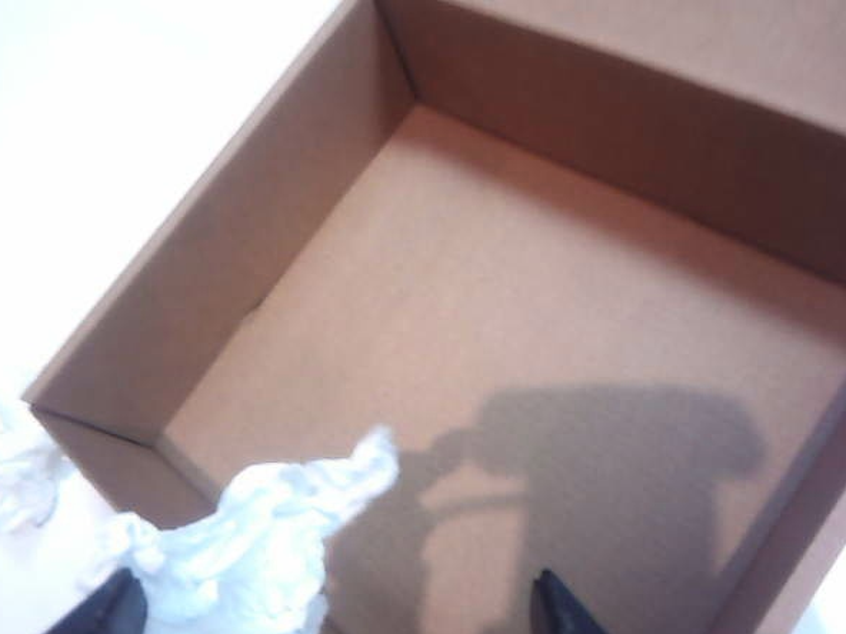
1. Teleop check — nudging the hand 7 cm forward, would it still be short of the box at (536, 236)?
Yes
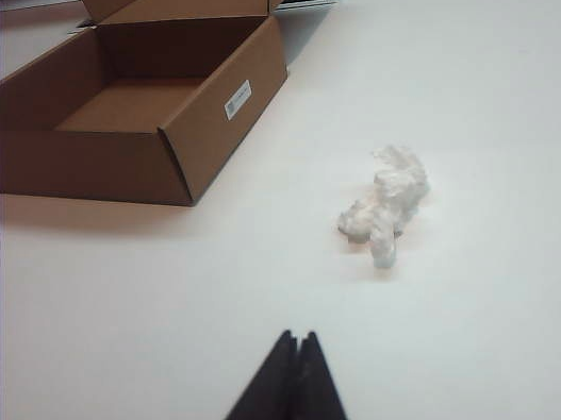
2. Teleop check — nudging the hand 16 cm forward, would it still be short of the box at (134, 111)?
Yes
